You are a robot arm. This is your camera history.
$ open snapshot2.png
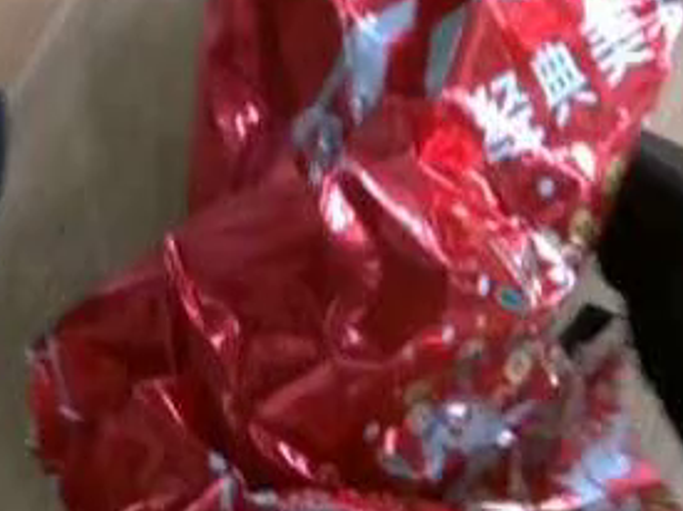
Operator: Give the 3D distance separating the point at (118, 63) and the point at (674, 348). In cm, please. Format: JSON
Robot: {"answer_cm": 9.6}
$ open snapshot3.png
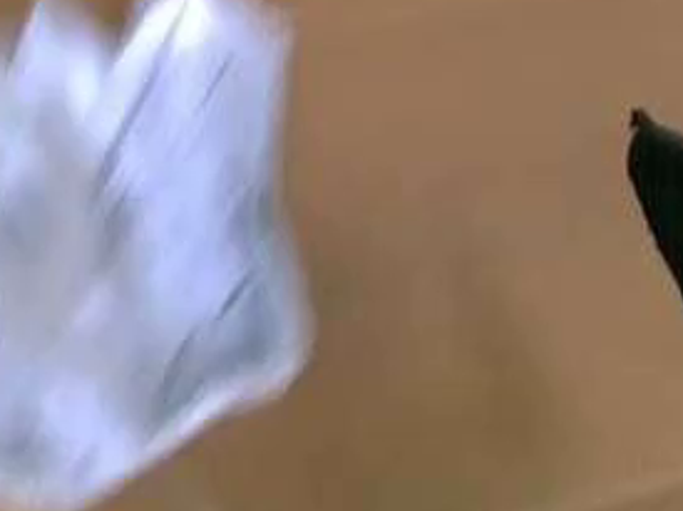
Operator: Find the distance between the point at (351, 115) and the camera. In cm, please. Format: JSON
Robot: {"answer_cm": 28.5}
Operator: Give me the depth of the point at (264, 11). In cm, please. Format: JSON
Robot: {"answer_cm": 29.1}
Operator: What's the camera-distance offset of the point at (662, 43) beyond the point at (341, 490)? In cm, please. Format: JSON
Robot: {"answer_cm": 6.7}
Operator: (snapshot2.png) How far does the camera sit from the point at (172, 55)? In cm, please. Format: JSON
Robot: {"answer_cm": 14.7}
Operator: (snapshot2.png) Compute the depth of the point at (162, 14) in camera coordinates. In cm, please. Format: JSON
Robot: {"answer_cm": 14.9}
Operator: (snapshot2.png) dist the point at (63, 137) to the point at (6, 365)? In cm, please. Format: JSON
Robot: {"answer_cm": 3.3}
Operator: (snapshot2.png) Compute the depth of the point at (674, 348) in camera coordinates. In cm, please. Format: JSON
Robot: {"answer_cm": 11.2}
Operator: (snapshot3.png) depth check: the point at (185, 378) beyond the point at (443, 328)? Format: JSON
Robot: {"answer": false}
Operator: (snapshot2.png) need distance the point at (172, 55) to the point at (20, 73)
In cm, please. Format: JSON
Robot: {"answer_cm": 2.9}
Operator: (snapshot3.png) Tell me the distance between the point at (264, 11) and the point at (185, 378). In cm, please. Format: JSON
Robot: {"answer_cm": 13.0}
